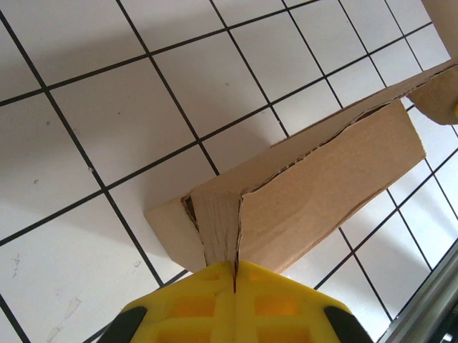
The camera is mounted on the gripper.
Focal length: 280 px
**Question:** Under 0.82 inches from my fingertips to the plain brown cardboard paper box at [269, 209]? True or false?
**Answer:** False

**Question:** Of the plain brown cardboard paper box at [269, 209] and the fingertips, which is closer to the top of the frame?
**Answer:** The plain brown cardboard paper box at [269, 209]

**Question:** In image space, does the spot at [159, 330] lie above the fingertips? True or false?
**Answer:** False

